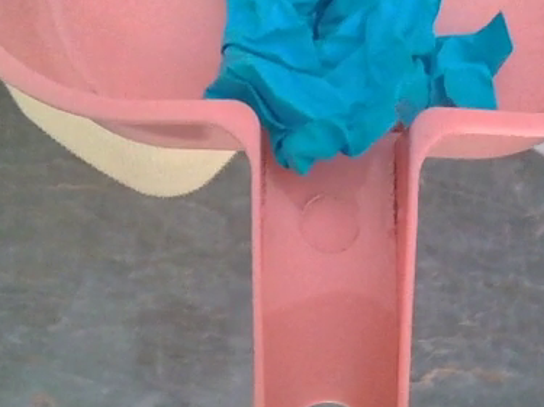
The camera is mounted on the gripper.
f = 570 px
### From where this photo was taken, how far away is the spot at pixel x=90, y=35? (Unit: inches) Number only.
5.1

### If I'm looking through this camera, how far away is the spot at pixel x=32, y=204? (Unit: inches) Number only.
19.0

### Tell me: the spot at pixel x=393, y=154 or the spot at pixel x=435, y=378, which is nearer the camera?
spot at pixel x=393, y=154

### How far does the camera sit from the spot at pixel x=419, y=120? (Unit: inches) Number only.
3.3

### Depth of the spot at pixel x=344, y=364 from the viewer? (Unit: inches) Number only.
3.4

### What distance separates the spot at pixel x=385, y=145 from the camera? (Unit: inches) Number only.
3.7

